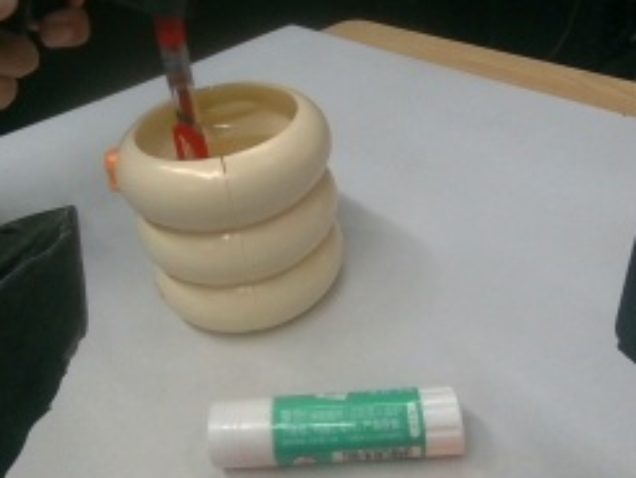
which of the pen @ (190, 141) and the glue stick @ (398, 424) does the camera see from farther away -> The pen.
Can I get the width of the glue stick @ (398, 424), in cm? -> 2.4 cm.
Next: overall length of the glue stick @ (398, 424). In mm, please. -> 95 mm.
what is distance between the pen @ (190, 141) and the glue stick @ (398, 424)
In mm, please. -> 155 mm.
